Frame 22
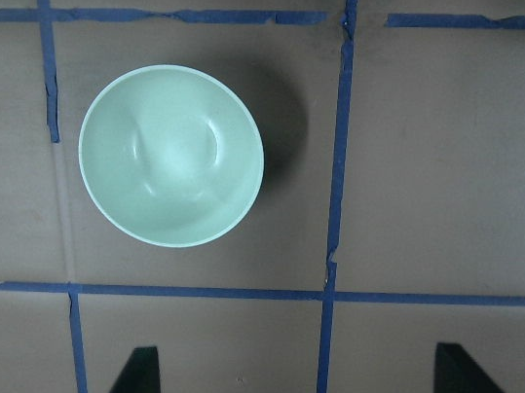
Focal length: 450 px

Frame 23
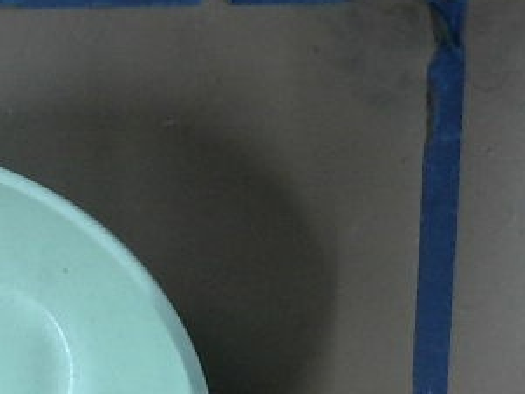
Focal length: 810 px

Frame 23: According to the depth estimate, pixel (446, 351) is 23.0 cm from the camera.
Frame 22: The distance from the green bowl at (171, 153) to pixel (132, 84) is 7.2 cm.
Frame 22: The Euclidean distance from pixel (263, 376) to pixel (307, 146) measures 23.4 cm.
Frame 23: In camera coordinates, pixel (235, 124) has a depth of 21.7 cm.
